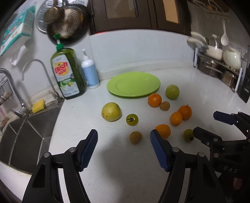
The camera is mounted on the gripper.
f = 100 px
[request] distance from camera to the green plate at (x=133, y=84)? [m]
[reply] 0.397 m
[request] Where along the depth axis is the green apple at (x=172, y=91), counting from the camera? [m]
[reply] 0.279 m
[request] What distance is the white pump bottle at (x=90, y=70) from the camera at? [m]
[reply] 0.369 m
